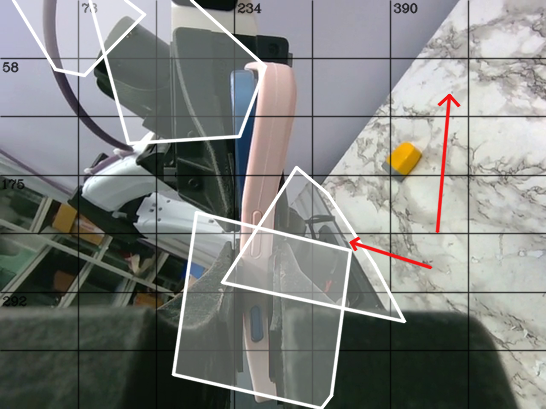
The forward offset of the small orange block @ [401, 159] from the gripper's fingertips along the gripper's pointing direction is 28.5 centimetres.
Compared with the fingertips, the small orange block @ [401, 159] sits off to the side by 19.1 centimetres right.
